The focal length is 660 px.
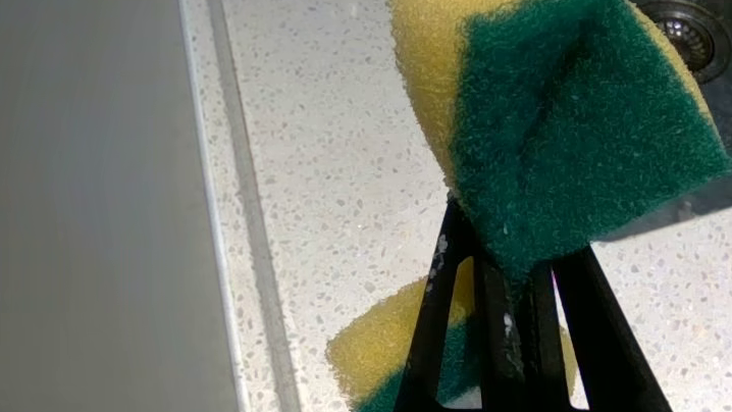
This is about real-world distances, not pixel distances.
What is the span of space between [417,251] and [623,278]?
0.103 m

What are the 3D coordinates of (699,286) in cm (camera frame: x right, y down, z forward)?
(16.6, 4.0, 30.6)

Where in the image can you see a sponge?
(569, 122)

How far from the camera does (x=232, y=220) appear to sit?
30.0cm

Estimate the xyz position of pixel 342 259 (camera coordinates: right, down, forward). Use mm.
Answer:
(-10, 25, 303)

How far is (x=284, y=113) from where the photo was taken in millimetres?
349

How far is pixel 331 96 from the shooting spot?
0.354 m

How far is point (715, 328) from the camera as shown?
0.295 m

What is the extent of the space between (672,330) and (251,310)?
196 millimetres

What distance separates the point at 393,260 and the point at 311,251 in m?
0.037

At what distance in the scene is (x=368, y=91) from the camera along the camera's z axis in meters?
0.356

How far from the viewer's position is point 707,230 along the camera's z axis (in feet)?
1.044

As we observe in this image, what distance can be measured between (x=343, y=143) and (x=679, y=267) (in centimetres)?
18.1

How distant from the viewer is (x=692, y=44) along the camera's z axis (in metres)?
0.664

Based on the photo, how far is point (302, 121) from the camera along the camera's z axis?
1.132 feet
